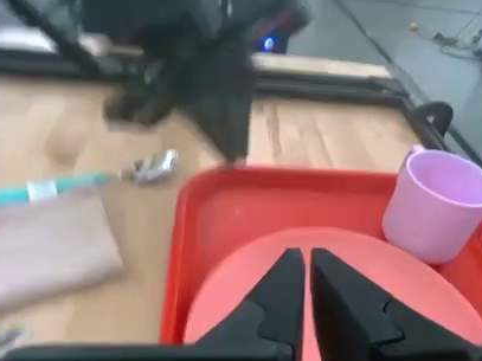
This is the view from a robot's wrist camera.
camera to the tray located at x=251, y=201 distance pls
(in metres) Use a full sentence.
Along the camera's viewing axis, the tray located at x=251, y=201 is 0.434m out.
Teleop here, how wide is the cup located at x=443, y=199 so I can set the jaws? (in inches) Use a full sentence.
A gripper closing on the cup located at x=443, y=199 needs an opening of about 3.5in.
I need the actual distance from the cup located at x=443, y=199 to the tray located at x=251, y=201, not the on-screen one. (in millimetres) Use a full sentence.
The distance of the cup located at x=443, y=199 from the tray located at x=251, y=201 is about 198mm.
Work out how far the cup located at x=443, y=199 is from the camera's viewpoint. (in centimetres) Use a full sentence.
In this image, the depth of the cup located at x=443, y=199 is roughly 35.3cm.
